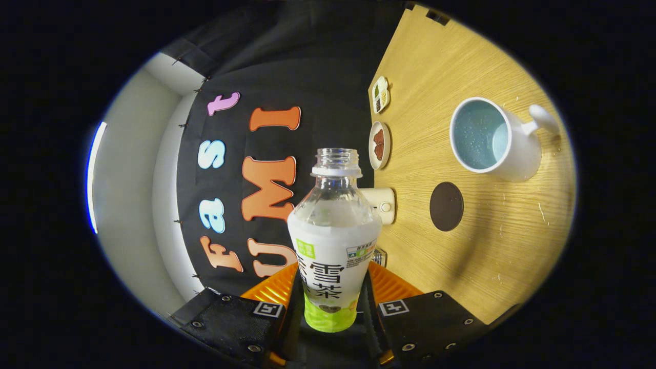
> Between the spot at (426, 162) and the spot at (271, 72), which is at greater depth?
the spot at (271, 72)
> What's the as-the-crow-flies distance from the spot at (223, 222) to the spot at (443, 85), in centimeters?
121 centimetres
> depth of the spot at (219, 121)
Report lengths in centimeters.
84 centimetres
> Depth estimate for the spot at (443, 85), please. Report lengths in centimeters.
24 centimetres
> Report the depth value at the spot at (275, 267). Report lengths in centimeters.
85 centimetres
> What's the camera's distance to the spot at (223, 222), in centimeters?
86 centimetres
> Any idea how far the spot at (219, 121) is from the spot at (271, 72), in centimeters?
52 centimetres
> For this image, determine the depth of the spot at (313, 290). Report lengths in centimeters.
10 centimetres
